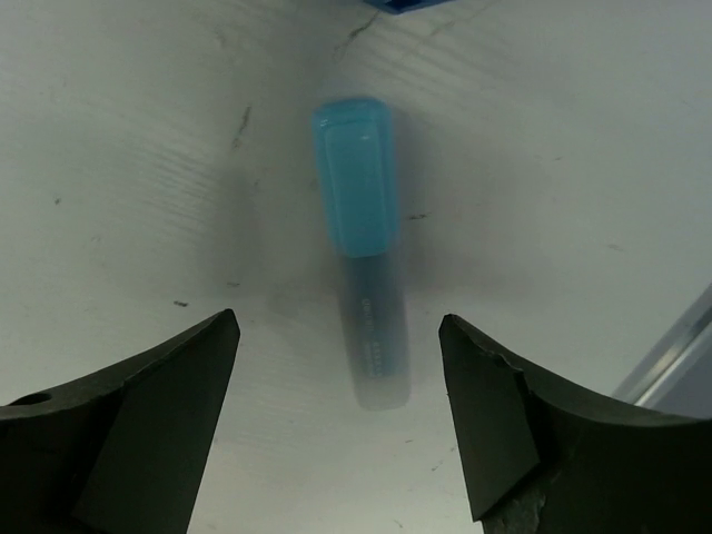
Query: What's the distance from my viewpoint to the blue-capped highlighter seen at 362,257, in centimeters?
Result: 14.1 centimeters.
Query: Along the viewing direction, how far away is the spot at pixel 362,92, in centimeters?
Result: 13.0 centimeters.
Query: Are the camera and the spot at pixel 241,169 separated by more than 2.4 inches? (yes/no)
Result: Yes.
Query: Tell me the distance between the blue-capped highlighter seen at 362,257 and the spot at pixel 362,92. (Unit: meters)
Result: 0.050 meters.
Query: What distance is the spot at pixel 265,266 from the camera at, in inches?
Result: 6.1 inches.
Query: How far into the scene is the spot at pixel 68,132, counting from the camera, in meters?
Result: 0.130 meters.
